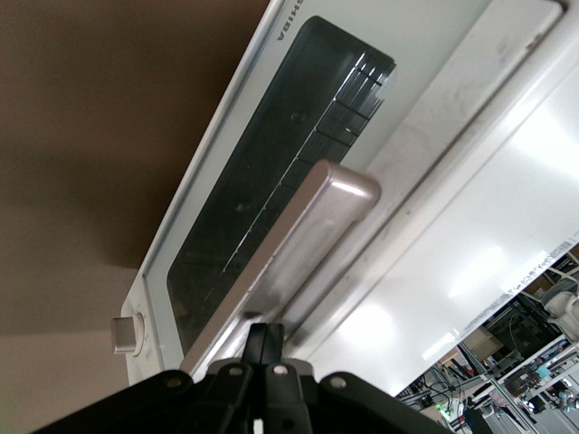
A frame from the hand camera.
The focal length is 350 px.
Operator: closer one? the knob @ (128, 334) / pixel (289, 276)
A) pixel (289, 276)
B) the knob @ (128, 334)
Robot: A) pixel (289, 276)
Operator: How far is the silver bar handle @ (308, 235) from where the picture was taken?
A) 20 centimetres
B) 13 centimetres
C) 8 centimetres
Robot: B) 13 centimetres
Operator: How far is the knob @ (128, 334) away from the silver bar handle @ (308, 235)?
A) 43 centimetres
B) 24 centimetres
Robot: B) 24 centimetres
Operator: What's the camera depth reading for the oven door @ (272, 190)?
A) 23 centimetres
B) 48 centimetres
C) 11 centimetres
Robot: A) 23 centimetres
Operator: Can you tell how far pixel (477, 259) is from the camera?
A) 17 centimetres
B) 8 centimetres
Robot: A) 17 centimetres
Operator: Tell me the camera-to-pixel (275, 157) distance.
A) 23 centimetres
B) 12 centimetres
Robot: A) 23 centimetres
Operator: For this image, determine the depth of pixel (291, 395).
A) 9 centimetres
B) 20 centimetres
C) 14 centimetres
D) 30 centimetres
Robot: A) 9 centimetres
